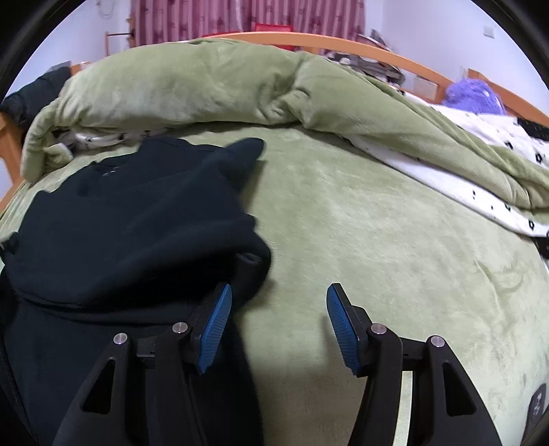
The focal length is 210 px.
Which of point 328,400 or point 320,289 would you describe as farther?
point 320,289

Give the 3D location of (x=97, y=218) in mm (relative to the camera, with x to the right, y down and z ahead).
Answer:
(-239, -20, 202)

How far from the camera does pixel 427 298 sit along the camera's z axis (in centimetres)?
16.0

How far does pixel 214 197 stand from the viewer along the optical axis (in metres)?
0.17

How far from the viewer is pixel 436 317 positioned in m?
0.15

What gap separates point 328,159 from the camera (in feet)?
1.05

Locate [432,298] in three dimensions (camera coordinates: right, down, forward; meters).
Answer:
(0.150, 0.064, 0.160)

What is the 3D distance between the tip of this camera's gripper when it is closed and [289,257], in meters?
0.07

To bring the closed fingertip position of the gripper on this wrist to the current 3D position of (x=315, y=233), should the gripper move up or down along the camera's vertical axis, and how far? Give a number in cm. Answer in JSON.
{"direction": "up", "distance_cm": 3.7}

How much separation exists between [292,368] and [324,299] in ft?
0.20

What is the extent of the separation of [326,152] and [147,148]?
0.33 meters

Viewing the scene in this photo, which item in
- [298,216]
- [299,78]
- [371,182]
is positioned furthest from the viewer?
[299,78]

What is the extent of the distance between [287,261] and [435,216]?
0.23 meters

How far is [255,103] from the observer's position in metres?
0.36

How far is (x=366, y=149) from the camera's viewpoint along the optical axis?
33.9 cm

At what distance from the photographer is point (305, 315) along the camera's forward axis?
0.509 feet

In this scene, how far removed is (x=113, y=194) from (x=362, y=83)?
1.539ft

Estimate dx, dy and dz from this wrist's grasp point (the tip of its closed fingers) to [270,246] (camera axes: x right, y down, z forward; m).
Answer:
(-0.009, -0.025, 0.071)

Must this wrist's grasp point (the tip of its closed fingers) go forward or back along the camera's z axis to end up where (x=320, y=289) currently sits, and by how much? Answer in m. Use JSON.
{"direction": "forward", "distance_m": 0.042}

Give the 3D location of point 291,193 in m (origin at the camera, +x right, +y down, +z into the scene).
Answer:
(0.015, -0.049, 0.255)

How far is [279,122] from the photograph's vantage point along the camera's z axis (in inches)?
15.79

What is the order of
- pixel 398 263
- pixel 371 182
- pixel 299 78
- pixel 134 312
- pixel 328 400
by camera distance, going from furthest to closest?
1. pixel 299 78
2. pixel 371 182
3. pixel 398 263
4. pixel 134 312
5. pixel 328 400

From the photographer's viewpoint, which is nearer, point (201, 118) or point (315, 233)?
point (315, 233)

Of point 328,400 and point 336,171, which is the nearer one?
point 328,400

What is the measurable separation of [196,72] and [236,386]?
1.620ft

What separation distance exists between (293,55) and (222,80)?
171 mm

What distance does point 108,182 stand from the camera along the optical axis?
26.6 cm
